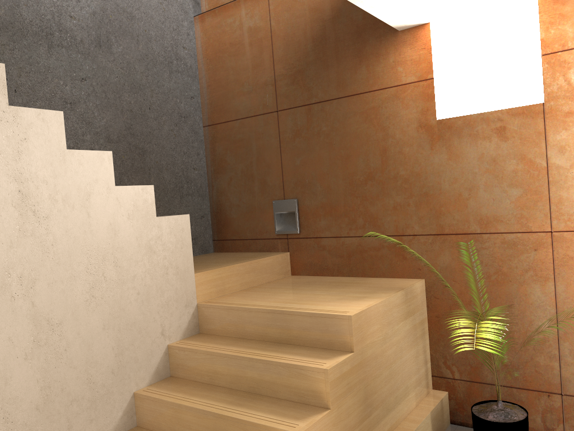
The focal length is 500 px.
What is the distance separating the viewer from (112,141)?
3.50 meters

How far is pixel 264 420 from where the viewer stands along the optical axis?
7.03 ft

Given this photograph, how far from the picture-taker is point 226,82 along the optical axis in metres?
4.05

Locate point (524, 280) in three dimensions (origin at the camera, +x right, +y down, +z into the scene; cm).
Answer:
(137, 37, 286)

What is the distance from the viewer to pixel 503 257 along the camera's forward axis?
2.92 m

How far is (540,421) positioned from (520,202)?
4.16 feet

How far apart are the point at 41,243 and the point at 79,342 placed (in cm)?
51

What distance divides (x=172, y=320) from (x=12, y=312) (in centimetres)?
90

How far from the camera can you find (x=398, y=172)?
3.26m

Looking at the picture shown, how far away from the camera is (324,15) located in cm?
349

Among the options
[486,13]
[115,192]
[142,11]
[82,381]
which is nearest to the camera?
[82,381]

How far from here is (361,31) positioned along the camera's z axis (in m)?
3.34

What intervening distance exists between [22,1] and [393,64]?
234 cm

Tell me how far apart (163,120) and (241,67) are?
0.75 m

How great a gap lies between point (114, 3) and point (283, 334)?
2.64 m

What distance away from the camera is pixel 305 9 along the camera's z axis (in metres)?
3.58

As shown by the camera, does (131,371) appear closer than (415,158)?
Yes

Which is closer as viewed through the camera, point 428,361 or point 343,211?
point 428,361

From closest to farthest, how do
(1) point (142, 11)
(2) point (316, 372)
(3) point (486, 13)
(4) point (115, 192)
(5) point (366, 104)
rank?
(2) point (316, 372) < (4) point (115, 192) < (3) point (486, 13) < (5) point (366, 104) < (1) point (142, 11)

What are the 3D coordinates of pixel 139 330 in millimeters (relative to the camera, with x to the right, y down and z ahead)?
(-785, 615, 2653)

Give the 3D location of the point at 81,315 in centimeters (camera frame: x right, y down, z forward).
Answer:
(-98, 48, 238)

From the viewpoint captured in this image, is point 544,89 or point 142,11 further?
point 142,11

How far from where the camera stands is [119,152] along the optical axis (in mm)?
3546
